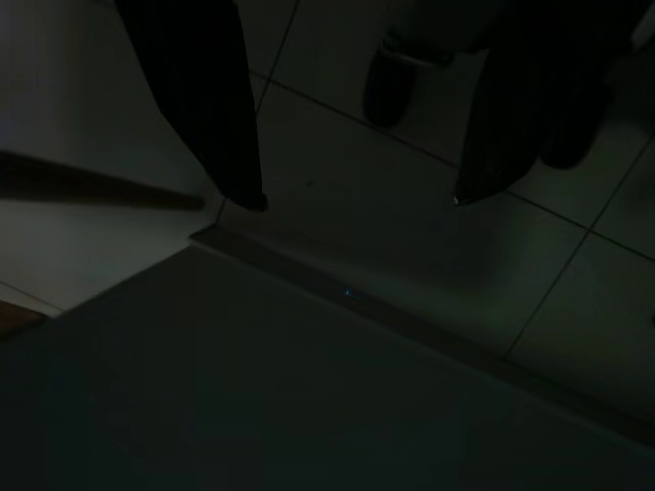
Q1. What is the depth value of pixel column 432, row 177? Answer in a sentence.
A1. I'd estimate 66.8 cm.

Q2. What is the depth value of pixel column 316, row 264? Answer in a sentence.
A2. I'd estimate 73.3 cm.

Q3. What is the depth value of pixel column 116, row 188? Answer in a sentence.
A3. I'd estimate 53.3 cm.

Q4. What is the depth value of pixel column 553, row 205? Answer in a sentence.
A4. I'd estimate 65.2 cm.

